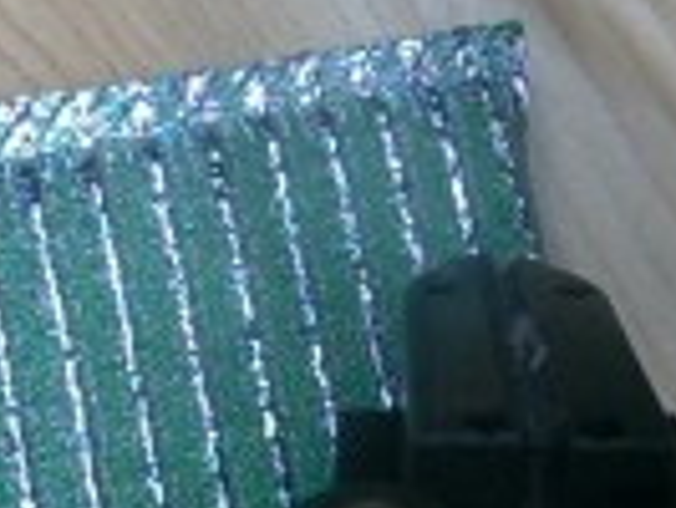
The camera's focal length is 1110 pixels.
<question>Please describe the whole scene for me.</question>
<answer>A flat green item with glittery silver stripes and a shiny silvery band along its top edge fills much of the view. A black two-part gripper reaches in from the lower right and covers part of it. Pale wood-grained surface shows above and to the right.</answer>
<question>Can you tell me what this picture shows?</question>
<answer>A green, fabric-like item with shiny silvery stripes lies flat, with a black gripper over its right side.</answer>
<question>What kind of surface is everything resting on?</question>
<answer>A light wood-grained surface.</answer>
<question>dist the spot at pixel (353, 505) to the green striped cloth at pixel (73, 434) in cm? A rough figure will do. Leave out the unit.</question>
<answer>6</answer>
